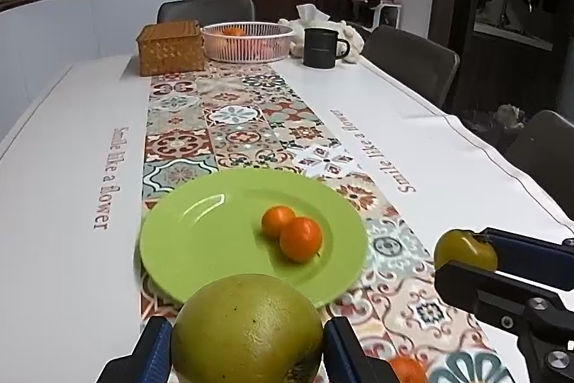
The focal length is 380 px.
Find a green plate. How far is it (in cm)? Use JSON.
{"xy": [201, 235], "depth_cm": 38.5}
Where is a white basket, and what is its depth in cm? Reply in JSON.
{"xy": [263, 42], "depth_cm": 88.8}
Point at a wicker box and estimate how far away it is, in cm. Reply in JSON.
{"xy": [170, 47], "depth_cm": 81.8}
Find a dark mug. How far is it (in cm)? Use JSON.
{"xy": [322, 42], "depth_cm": 85.7}
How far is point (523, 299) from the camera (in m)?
0.10
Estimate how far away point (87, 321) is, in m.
0.30
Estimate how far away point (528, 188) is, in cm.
47.3
